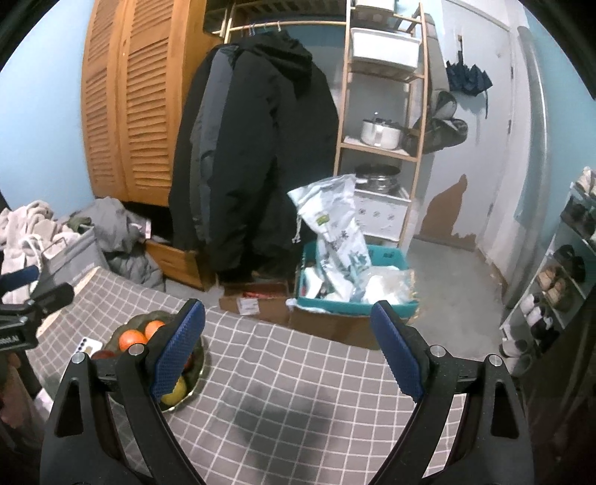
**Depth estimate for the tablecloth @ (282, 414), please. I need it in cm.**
31.6

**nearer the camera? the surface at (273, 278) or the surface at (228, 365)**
surface at (228, 365)

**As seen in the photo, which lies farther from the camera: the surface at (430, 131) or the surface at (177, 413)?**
surface at (430, 131)

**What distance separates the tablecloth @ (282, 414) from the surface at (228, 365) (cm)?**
13.9

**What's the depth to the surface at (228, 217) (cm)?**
62.5

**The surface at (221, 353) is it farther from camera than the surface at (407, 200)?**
No.

